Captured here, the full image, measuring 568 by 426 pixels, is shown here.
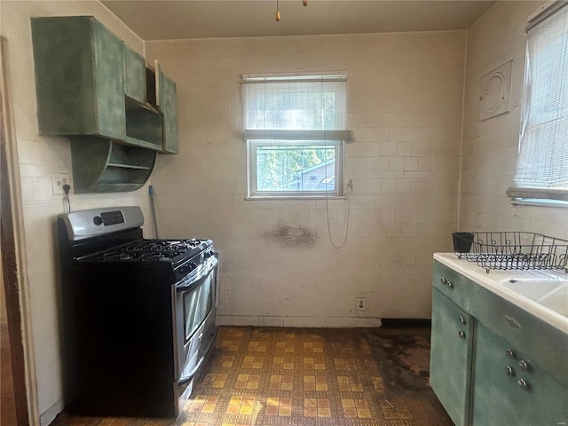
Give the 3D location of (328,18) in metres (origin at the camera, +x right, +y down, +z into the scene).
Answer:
(0.35, -1.53, 2.38)

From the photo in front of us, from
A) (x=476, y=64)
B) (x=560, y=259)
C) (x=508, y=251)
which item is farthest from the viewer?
(x=476, y=64)

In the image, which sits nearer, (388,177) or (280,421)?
(280,421)

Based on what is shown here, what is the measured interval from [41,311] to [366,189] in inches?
97.1

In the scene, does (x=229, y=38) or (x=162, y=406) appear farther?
(x=229, y=38)

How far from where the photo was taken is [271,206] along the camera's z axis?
9.18 ft

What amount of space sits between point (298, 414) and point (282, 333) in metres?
0.98

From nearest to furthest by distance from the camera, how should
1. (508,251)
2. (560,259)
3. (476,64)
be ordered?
1. (560,259)
2. (508,251)
3. (476,64)

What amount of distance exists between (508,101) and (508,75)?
17 cm

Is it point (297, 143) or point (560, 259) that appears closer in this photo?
point (560, 259)

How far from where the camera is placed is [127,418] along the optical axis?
1.78 meters

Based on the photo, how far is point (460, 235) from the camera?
5.66 ft

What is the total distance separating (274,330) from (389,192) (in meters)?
1.65

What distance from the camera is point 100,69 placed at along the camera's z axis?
167 centimetres

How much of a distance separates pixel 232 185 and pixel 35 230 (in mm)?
1491

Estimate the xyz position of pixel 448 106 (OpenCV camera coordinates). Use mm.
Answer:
(1433, -931, 2641)

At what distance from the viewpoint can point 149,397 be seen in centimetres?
176

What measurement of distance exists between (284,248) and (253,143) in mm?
1021

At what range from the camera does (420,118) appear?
8.75ft

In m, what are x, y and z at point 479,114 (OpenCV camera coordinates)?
(1.54, -0.77, 2.39)

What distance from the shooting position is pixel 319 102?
2.68 metres

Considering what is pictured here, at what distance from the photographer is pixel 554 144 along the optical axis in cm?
164

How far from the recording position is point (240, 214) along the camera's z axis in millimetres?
2820
